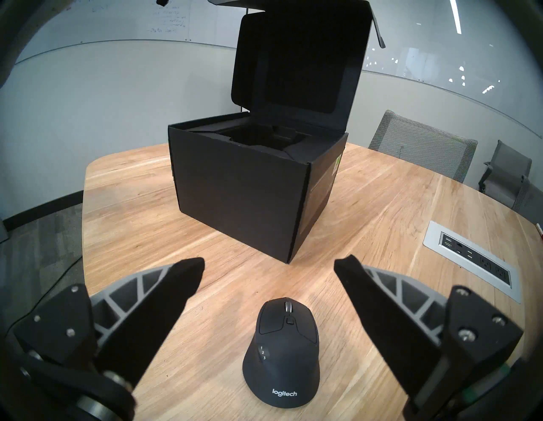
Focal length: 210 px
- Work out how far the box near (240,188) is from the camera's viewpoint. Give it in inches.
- Roughly 10.8 inches.
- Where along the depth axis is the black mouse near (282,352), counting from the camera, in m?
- Roughly 0.159 metres.
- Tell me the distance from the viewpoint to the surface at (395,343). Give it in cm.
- Roughly 6.2 centimetres.
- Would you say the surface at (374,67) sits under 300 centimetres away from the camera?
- Yes.
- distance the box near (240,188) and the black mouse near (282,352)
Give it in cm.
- Roughly 19.2 centimetres.
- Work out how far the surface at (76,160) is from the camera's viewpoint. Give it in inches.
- Roughly 54.2 inches.
